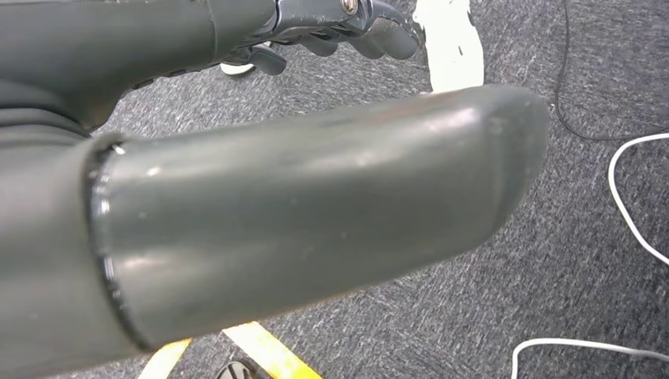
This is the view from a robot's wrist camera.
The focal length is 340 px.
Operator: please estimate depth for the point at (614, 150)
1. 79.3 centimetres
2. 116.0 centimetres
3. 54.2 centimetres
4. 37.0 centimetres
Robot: 3
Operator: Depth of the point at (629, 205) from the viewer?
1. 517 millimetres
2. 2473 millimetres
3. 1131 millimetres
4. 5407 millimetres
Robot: 1
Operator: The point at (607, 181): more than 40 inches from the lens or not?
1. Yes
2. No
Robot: 2
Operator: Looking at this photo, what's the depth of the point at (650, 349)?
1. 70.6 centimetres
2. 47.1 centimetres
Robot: 2
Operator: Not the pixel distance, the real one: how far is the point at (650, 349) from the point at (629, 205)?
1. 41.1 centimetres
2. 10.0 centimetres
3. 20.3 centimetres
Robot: 3
